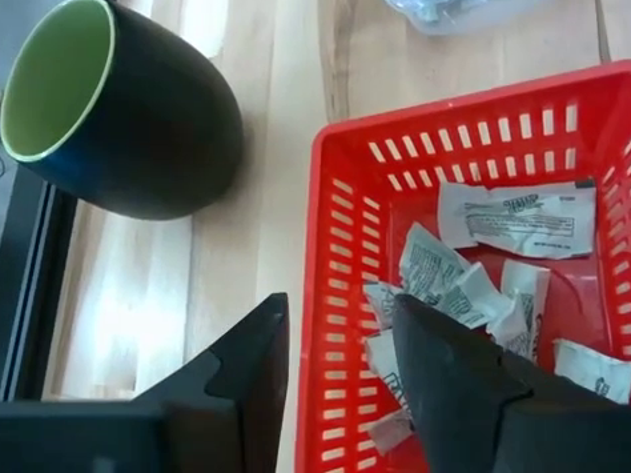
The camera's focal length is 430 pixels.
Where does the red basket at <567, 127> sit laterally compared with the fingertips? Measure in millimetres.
right by 83 millimetres
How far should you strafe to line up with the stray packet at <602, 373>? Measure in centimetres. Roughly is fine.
right by 9 centimetres
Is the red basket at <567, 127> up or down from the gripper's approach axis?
up
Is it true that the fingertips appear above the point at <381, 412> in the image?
yes
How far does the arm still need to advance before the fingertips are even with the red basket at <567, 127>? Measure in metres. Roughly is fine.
approx. 0.06 metres
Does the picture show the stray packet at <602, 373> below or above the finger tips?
below
